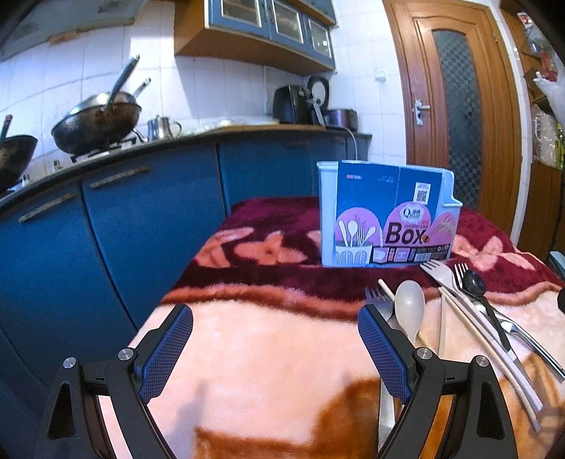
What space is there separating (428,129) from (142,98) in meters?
1.616

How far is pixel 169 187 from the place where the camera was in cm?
50.9

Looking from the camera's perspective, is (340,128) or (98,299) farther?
(340,128)

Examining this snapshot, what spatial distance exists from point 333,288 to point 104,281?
51.0 centimetres

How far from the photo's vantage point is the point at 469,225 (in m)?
0.325

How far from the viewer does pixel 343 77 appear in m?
1.371

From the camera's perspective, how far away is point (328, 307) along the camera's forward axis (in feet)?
0.626

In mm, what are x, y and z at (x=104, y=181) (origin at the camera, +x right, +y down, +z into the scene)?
(-382, -113, 371)

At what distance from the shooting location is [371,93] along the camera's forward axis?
4.272 feet

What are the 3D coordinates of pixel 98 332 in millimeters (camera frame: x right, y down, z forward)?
(-468, 251, 385)

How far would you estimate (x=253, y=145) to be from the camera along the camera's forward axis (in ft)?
2.273

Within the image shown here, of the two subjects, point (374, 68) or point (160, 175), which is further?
point (374, 68)

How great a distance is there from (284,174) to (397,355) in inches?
31.98

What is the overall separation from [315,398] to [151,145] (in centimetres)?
54.9

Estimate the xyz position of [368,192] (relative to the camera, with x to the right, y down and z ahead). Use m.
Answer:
(0.088, -0.039, 0.219)

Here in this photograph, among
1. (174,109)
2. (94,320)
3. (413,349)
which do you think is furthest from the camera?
(174,109)

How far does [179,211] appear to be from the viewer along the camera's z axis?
1.783 ft

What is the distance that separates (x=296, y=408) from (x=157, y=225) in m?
0.521

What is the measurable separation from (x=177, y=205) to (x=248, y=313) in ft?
1.440

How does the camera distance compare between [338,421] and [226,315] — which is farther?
[226,315]

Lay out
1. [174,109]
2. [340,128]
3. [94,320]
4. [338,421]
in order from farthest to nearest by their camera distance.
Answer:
[340,128]
[174,109]
[94,320]
[338,421]

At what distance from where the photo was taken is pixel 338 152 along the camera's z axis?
1146 millimetres

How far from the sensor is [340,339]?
158 mm
